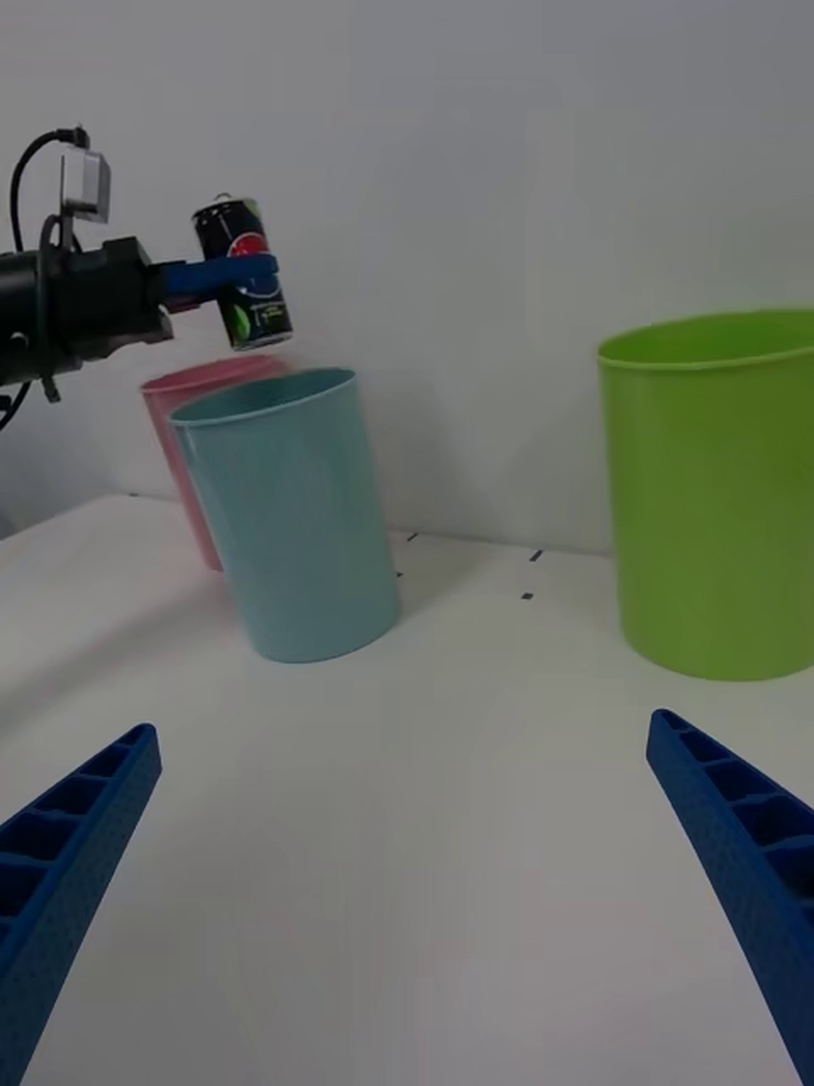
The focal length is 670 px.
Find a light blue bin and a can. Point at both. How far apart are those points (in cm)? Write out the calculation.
Light blue bin: pixel (292, 516), depth ≈ 51.5 cm
Can: pixel (246, 292), depth ≈ 45.0 cm
Gap across the image ≈ 15.0 cm
Depth gap = 51.5 - 45.0 = 6.5 cm
Distance = √(gap across the image² + depth gap²) = √(15.0² + 6.5²) = 16.3 cm
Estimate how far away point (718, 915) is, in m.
0.312
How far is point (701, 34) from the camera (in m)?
0.388
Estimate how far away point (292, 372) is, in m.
0.641
